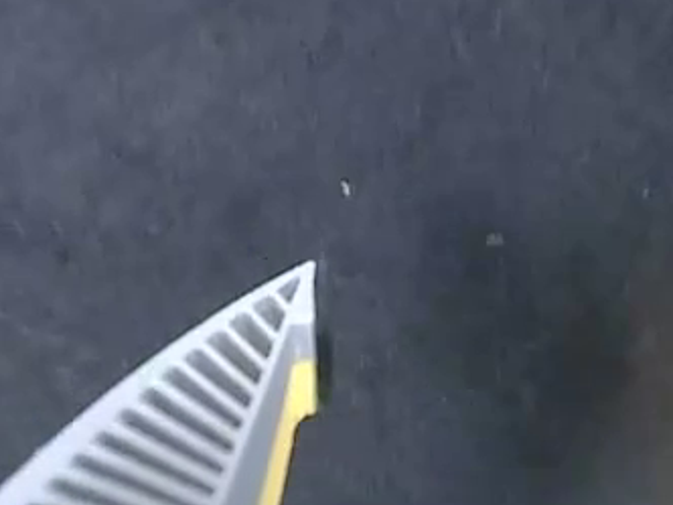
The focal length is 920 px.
<question>Say which is more distant from the camera: the point at (408,433) or the point at (576,55). Use a full sentence.</question>
<answer>Between the point at (408,433) and the point at (576,55), the more distant from the lens is the point at (408,433).</answer>
<question>Report the depth value at the point at (55,242). Use a full sentence.</question>
<answer>The estimated depth of the point at (55,242) from the camera is 160mm.</answer>
<question>How much is the distance from the point at (408,433) to the point at (309,25)? Use a full sentence.</question>
<answer>A straight line from the point at (408,433) to the point at (309,25) would be 75mm long.</answer>
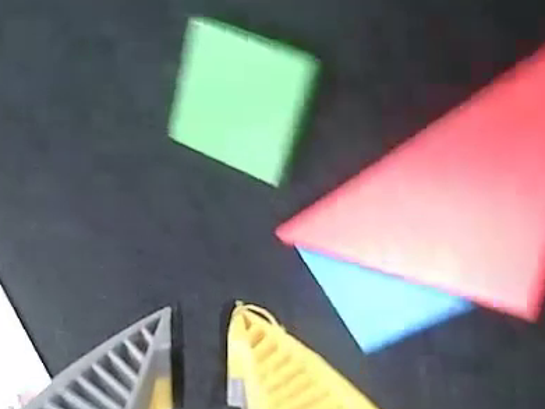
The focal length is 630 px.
<question>Say which is more distant from the camera: the point at (21,332) or the point at (430,360). Use a full sentence.</question>
<answer>Between the point at (21,332) and the point at (430,360), the more distant from the lens is the point at (21,332).</answer>
<question>Report the depth value at the point at (60,172). Use a full sentence.</question>
<answer>The estimated depth of the point at (60,172) from the camera is 224mm.</answer>
<question>How much is the distance from the point at (59,91) to the point at (425,56)? Use a full sentence.</question>
<answer>A straight line from the point at (59,91) to the point at (425,56) would be 122mm long.</answer>
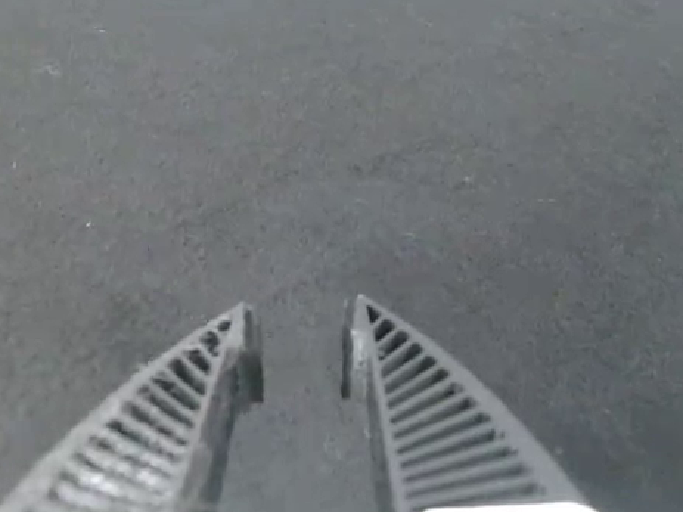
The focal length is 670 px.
<question>Say which is more distant from the camera: the point at (75,174) or the point at (581,350). Use a full sentence.</question>
<answer>Between the point at (75,174) and the point at (581,350), the more distant from the lens is the point at (75,174).</answer>
<question>Report the depth value at the point at (145,497). Use a full sentence.</question>
<answer>The estimated depth of the point at (145,497) from the camera is 86mm.</answer>
<question>How much is the distance from the point at (145,497) to the point at (239,12)? Use a full sentence.</question>
<answer>A straight line from the point at (145,497) to the point at (239,12) would be 234mm long.</answer>
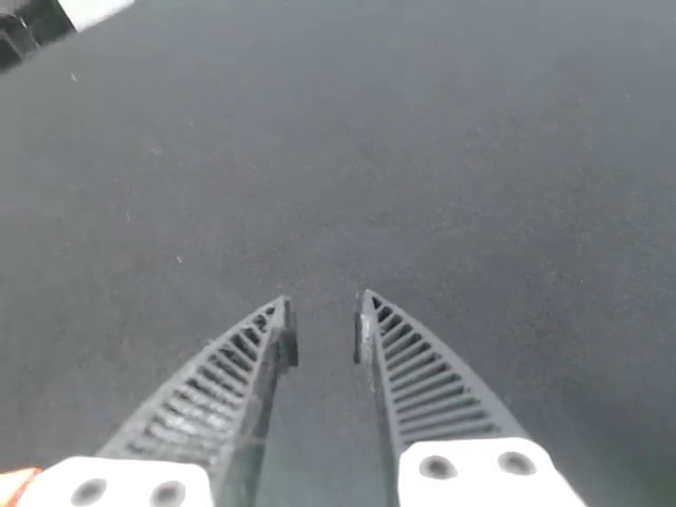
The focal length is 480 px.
<question>Say which is more distant from the camera: the point at (561,187) or the point at (213,109). Use a full sentence.</question>
<answer>Between the point at (561,187) and the point at (213,109), the more distant from the lens is the point at (213,109).</answer>
<question>Report the depth value at the point at (473,56). Use a full sentence.</question>
<answer>The estimated depth of the point at (473,56) from the camera is 284mm.</answer>
<question>How much is the distance from the point at (63,171) to the point at (124,208)? Use a full sentence.</question>
<answer>A straight line from the point at (63,171) to the point at (124,208) would be 56mm long.</answer>
